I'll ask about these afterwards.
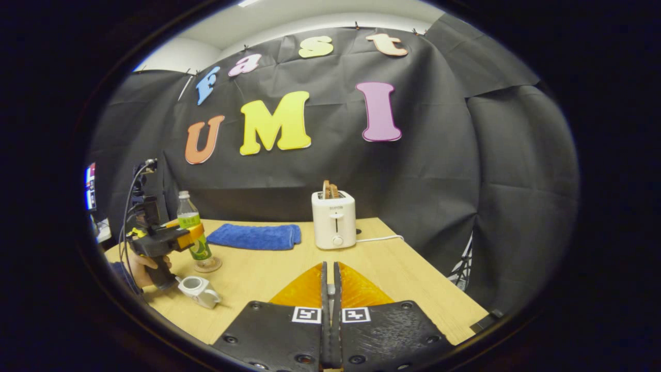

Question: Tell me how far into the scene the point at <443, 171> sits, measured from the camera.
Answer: about 0.563 m

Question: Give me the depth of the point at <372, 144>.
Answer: about 0.612 m

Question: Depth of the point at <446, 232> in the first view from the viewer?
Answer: about 0.601 m

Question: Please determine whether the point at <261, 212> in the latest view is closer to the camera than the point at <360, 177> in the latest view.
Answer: no

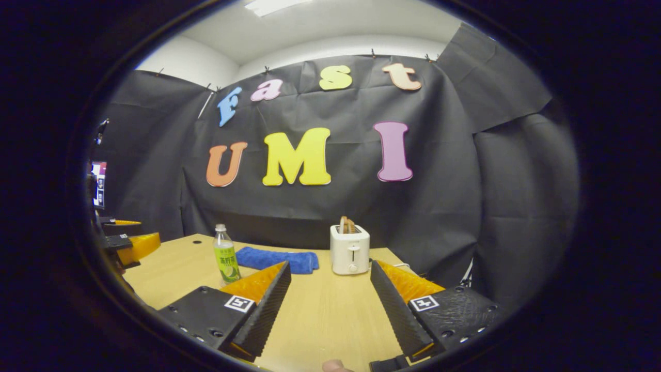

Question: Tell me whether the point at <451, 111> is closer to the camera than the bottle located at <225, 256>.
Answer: no

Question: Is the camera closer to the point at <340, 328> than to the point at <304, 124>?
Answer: yes

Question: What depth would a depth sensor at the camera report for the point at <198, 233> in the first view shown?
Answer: about 0.314 m

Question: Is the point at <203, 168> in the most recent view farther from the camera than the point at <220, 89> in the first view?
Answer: yes

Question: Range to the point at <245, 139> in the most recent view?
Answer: about 0.861 m

